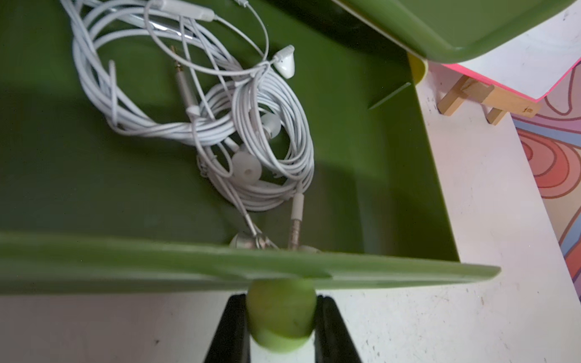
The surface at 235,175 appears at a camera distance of 4.8 in.
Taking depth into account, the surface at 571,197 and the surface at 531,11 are 22.0 in apart.
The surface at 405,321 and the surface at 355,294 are 2.0 in apart.
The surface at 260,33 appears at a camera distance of 6.4 in.
